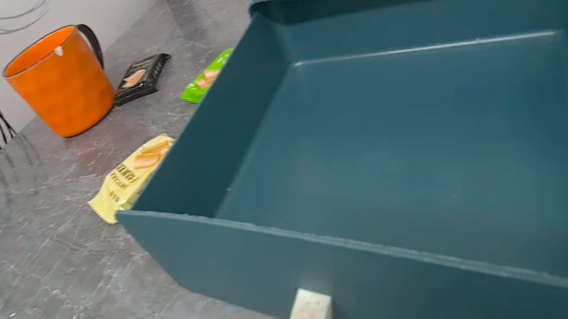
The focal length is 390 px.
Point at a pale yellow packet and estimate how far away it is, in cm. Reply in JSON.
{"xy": [125, 181], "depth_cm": 29.4}
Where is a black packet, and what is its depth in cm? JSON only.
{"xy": [137, 86], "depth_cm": 41.9}
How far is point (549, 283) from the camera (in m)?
0.089
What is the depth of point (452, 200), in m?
0.183
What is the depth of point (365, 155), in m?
0.226
